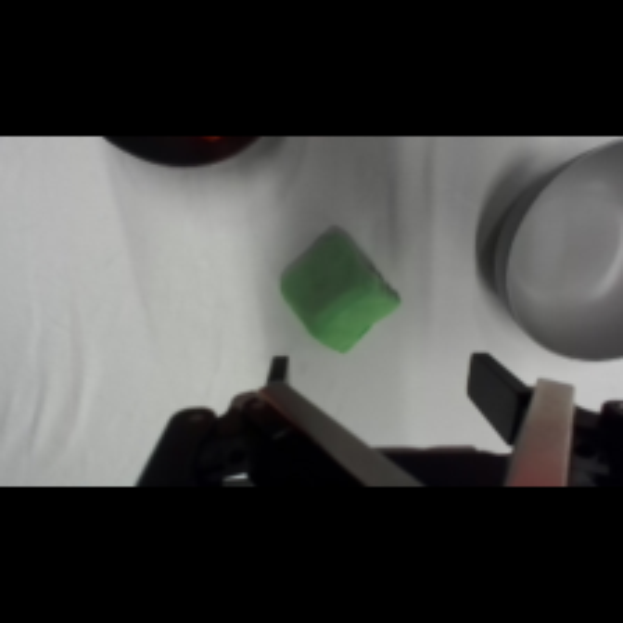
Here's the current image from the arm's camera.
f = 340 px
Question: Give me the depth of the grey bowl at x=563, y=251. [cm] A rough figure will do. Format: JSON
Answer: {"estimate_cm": 31}

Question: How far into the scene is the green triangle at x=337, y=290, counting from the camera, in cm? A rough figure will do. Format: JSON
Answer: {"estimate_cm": 29}

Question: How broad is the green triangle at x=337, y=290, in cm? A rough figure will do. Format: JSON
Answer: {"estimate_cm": 8}

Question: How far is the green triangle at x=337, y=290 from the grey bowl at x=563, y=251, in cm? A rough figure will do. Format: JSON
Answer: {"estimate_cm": 22}

